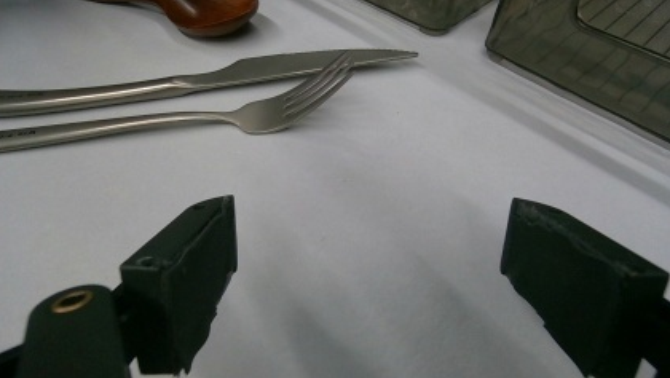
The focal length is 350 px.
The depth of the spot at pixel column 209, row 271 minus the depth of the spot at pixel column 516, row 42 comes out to -97 mm.
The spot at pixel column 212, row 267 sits 75 mm from the camera.
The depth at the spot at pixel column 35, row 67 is 201 mm.
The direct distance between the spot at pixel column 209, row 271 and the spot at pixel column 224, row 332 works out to 49 mm.
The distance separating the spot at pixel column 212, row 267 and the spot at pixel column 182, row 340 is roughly 16 mm.
